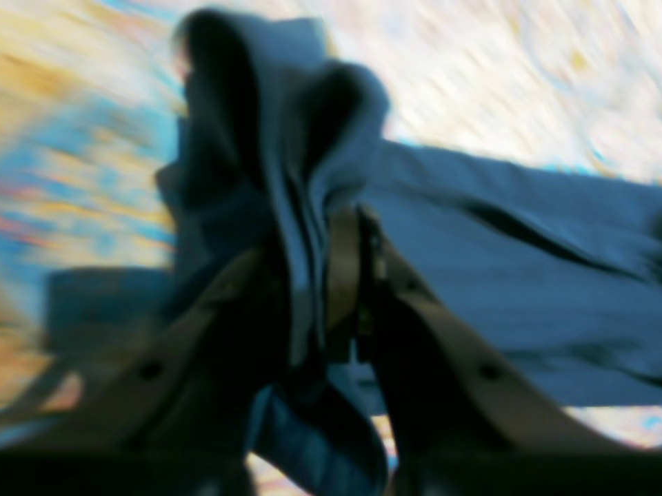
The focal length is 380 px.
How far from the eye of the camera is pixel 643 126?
0.248 meters

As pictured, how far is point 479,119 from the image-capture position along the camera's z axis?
0.209 m

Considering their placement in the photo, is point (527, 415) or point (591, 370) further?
point (591, 370)

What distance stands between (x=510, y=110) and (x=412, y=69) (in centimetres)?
6.5

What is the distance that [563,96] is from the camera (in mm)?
226

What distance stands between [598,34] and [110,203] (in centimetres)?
29.3

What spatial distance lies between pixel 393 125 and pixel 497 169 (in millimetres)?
62

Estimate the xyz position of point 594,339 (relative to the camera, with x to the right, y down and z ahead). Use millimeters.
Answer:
(153, 54, 217)

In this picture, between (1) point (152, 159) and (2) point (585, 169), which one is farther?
(2) point (585, 169)

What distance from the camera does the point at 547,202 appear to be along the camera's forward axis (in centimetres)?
20.6

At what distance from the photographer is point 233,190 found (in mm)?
145

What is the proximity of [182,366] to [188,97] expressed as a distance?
134 millimetres

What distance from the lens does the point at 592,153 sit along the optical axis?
0.768 ft

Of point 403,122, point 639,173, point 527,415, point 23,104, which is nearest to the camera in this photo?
point 527,415

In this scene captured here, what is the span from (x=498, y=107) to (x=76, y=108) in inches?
8.21

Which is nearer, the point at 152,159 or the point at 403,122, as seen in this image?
the point at 152,159

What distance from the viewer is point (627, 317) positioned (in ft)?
0.728

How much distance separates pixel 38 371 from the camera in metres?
0.147

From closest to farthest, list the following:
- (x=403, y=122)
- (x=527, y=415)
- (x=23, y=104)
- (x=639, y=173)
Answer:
(x=527, y=415), (x=23, y=104), (x=403, y=122), (x=639, y=173)

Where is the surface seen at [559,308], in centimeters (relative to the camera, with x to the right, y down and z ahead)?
(12.8, 3.4, 21.0)

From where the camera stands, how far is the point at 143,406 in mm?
56

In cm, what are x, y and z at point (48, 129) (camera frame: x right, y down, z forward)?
(-11.2, -4.7, 14.7)

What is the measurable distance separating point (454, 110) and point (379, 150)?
0.058 m
